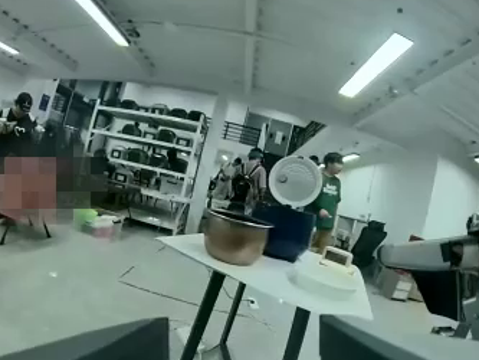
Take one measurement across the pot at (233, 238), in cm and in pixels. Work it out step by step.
Actual size ~ 18.6 cm
Edge pixels: (205, 233), (265, 245)
Size in the image = sqrt((265 - 205)**2 + (245 - 233)**2) = 61 px
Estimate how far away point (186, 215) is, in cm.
384.4
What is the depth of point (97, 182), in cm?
268.6
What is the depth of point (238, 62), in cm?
292.9
